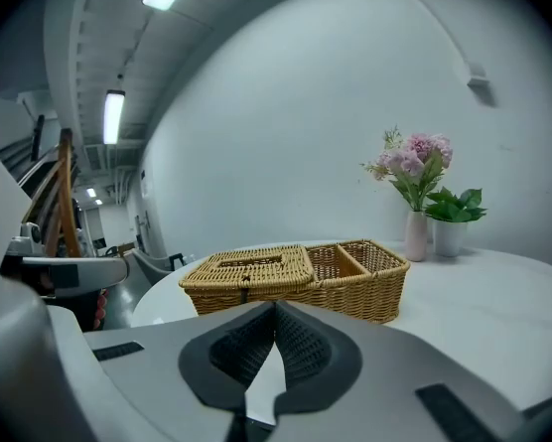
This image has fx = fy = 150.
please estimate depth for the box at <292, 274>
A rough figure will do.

Roughly 18 centimeters.

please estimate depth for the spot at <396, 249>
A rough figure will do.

Roughly 40 centimeters.

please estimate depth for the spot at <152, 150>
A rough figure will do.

Roughly 182 centimeters.

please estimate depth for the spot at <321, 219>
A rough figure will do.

Roughly 62 centimeters.

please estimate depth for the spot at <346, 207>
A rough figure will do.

Roughly 55 centimeters.

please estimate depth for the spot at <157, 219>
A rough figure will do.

Roughly 210 centimeters.

